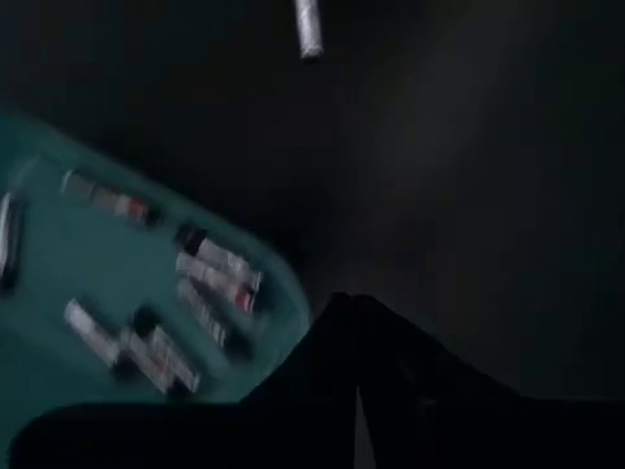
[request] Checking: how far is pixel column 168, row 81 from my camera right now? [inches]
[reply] The camera is 7.4 in from pixel column 168, row 81.
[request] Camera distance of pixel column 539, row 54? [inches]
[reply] About 7.5 in.
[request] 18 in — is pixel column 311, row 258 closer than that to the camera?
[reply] Yes
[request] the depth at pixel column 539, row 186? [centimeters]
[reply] Approximately 19.7 cm.
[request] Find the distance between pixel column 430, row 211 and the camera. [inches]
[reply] I'd say 7.7 in.
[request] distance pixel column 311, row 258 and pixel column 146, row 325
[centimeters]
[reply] It's about 8.1 cm.
